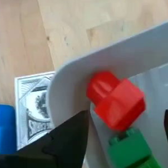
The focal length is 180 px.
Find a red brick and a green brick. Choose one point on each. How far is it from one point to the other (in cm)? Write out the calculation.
Red brick: pixel (116, 102), depth ~ 11.8 cm
Green brick: pixel (136, 154), depth ~ 13.6 cm
Difference across the image ~ 4.4 cm
Depth difference = 13.6 - 11.8 = 1.8 cm
Total distance = sqrt(difference across the image**2 + depth difference**2) = sqrt(4.4**2 + 1.8**2) = 4.8 cm
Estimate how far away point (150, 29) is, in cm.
10.8
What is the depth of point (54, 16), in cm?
21.1
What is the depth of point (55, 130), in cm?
7.6
